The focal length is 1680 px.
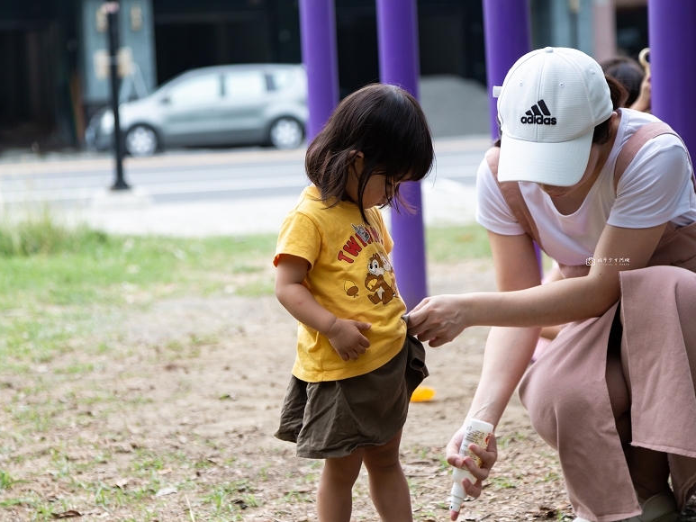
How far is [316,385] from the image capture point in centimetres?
370

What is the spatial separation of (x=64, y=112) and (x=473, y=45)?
958 cm

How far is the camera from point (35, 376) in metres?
7.38

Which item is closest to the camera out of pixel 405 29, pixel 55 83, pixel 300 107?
pixel 405 29

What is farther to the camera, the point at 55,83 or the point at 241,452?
the point at 55,83

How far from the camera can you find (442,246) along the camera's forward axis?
40.5ft

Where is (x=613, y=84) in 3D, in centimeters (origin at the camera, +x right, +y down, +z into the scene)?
(64, -43, 408)

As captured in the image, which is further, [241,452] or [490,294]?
[241,452]

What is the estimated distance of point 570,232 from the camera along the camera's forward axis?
4.17 m

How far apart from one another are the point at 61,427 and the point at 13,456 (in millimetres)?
551

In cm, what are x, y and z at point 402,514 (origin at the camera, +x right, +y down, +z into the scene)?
(13, 60, 400)

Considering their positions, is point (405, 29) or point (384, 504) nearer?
point (384, 504)

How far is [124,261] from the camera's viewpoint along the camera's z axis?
38.7 feet

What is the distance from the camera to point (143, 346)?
27.1 ft

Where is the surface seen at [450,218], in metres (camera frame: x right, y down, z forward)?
(0.90, -0.38, 14.83)

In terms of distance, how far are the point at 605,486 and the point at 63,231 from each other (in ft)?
30.9

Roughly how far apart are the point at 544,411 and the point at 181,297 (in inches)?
248

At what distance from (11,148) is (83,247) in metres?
24.7

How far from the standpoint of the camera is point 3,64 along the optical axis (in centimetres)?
4454

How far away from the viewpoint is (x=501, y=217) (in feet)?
14.2

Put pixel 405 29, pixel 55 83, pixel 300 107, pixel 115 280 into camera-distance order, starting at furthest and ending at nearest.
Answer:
pixel 55 83 → pixel 300 107 → pixel 115 280 → pixel 405 29

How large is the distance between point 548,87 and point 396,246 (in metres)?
3.75

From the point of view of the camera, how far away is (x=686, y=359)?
372 cm
